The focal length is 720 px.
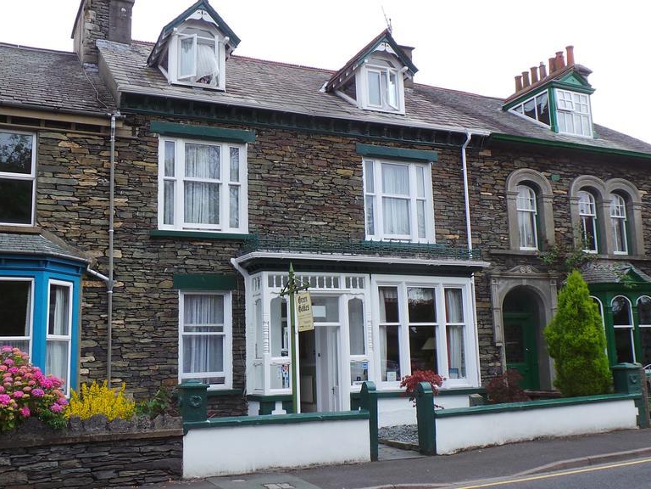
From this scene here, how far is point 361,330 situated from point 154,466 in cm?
666

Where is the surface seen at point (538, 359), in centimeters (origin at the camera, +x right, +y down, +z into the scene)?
(548, 296, 1872)

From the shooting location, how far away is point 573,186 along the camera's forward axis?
19.4m

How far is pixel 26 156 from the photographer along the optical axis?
13789 millimetres

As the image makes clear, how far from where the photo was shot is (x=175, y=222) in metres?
14.7

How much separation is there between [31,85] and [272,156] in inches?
204

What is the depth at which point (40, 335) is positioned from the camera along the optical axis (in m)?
12.3

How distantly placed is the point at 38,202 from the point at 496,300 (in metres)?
10.5

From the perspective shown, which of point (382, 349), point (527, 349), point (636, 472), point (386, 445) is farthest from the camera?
point (527, 349)

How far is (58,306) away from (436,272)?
7.96m

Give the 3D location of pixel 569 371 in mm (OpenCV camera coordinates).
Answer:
(5285, 2750, 15794)

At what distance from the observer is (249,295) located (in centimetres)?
1469

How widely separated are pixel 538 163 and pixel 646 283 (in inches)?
166

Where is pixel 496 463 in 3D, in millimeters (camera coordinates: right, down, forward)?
(2540, 3249, 10810)

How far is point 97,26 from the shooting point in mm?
17676

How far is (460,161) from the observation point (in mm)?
17860

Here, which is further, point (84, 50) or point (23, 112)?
point (84, 50)

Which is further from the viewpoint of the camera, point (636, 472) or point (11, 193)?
point (11, 193)

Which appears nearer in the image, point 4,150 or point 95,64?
point 4,150

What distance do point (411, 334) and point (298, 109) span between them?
554 centimetres

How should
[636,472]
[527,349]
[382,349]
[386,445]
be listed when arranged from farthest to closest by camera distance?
1. [527,349]
2. [382,349]
3. [386,445]
4. [636,472]

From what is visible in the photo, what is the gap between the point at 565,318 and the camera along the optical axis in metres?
16.2

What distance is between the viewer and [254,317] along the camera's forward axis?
1464cm
